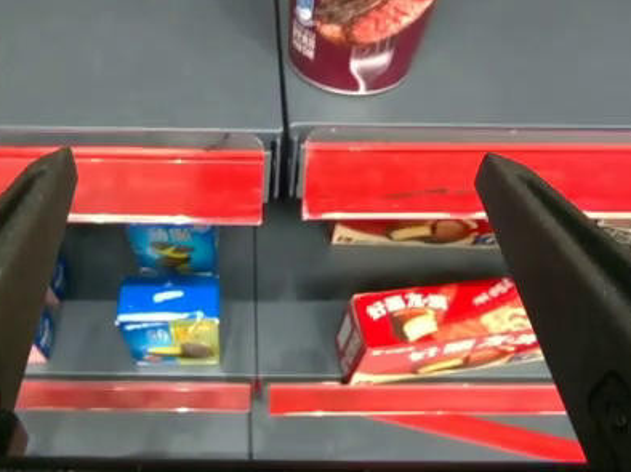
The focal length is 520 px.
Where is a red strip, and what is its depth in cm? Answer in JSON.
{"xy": [510, 439], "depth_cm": 84.0}
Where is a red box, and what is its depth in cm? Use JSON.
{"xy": [417, 333], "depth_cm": 50.0}
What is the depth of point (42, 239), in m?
0.102
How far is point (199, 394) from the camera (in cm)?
58.6
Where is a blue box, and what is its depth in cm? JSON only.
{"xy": [168, 304], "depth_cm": 49.8}
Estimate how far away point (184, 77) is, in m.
0.276
